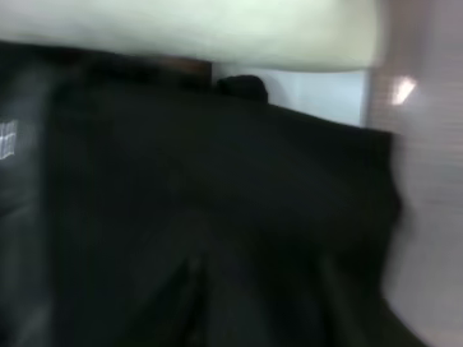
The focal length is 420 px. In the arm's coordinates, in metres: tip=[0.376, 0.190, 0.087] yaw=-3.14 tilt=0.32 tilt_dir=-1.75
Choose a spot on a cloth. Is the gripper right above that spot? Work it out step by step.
Cloth: pixel (222, 202)
Going straight down, the gripper lands at: (268, 225)
Gap right in the image: about -0.014 m
Gap up in the image: about 0.007 m
Image right, in the arm's axes = (cos(yaw), sin(yaw)) = (cos(-3.14), sin(-3.14)) = (-1.000, -0.002)
Image up, in the arm's axes = (-sin(yaw), cos(yaw)) = (0.002, -1.000)
Move = gap right * image right + gap up * image up = -0.014 * (-1.000, -0.002) + 0.007 * (0.002, -1.000) = (0.014, -0.007) m
Goal = tip + move = (0.376, 0.190) + (0.014, -0.007) = (0.390, 0.183) m
Distance to move = sqrt(0.014^2 + (-0.007)^2) = 0.016 m
Lined up (within 0.02 m)? 0.016 < 0.02, so yes
